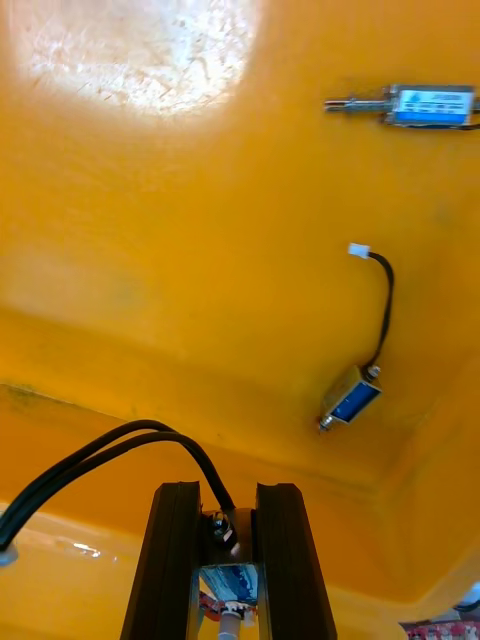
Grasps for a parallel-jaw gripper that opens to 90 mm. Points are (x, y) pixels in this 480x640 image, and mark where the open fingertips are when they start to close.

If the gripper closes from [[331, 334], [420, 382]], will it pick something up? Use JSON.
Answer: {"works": false, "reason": "slips"}

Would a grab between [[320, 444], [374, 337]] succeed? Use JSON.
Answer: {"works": true}

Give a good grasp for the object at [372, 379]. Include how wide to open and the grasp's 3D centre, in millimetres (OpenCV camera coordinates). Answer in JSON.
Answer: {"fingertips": [[316, 380], [373, 409]], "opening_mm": 38, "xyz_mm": [63, 47, 216]}

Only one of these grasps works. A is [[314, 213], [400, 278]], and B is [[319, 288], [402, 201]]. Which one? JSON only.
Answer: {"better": "B", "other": "slips"}

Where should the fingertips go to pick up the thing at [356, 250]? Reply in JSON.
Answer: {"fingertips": [[329, 295], [405, 205]]}

